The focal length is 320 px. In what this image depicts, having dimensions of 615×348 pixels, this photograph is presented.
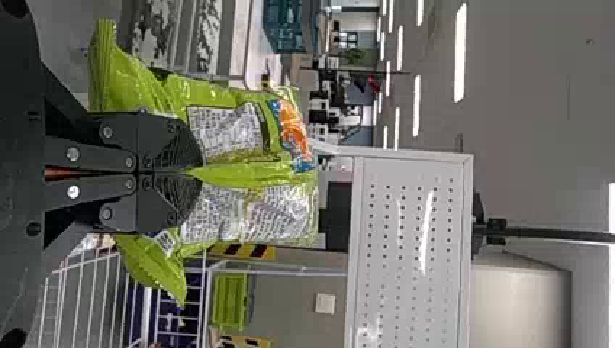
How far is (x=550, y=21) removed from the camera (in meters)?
2.54

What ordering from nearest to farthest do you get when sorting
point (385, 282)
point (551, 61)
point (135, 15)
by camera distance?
point (385, 282) → point (135, 15) → point (551, 61)

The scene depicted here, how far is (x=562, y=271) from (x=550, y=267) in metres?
0.09

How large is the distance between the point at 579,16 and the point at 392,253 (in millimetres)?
2863

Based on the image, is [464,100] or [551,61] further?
[464,100]

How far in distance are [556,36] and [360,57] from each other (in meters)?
5.94

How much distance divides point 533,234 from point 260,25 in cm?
162.9

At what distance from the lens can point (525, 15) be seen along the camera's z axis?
283.2 cm

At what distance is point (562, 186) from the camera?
2.16 m

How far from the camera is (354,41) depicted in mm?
8099

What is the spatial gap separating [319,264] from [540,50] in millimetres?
2523

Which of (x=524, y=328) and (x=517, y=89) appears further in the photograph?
(x=517, y=89)

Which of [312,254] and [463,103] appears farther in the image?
[463,103]

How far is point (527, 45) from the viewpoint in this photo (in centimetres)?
276.2

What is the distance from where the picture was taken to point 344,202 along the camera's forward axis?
4.848 feet

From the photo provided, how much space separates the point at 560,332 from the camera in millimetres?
1921

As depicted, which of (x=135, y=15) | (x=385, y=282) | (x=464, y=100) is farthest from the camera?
(x=464, y=100)

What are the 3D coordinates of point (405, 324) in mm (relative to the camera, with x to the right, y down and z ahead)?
(156, 242, 500)

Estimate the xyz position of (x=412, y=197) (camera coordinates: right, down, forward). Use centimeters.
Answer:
(17.0, 4.1, 51.0)

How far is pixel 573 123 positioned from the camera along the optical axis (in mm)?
2142

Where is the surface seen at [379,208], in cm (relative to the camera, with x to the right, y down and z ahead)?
(11.6, 5.7, 51.0)

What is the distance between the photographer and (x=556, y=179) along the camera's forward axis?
2.21m

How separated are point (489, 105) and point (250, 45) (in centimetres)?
276.3
